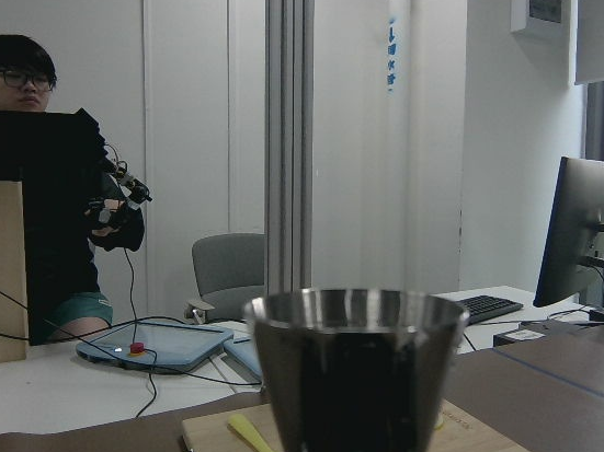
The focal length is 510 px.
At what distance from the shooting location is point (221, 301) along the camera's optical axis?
2264 mm

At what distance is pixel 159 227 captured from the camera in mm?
2541

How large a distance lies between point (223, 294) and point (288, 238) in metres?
1.652

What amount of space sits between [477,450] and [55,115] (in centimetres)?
104.2

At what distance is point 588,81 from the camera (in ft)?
9.049

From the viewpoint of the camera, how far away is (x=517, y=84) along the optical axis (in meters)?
2.637

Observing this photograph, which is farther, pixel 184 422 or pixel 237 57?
pixel 237 57

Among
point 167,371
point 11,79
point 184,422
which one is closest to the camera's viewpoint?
point 184,422

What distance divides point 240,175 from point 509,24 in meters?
1.584

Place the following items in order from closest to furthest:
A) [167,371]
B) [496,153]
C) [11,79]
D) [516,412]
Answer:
[516,412] < [167,371] < [11,79] < [496,153]

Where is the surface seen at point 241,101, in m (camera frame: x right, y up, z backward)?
(-0.316, 0.656, -2.664)

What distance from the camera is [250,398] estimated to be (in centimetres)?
69.4

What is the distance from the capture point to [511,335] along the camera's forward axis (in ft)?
3.631

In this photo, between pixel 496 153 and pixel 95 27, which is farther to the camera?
pixel 496 153

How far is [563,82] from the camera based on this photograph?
9.196ft

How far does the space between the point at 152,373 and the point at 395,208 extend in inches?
77.04

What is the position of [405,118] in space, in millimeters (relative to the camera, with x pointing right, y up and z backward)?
(558, 583, -2747)

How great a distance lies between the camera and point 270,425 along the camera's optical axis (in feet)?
1.975

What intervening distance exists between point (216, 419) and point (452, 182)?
2.177m

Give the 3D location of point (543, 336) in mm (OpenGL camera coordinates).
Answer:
(513, -235, -1084)

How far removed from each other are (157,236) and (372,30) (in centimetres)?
173.0

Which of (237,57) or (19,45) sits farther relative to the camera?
(237,57)

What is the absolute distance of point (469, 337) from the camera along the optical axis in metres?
1.296
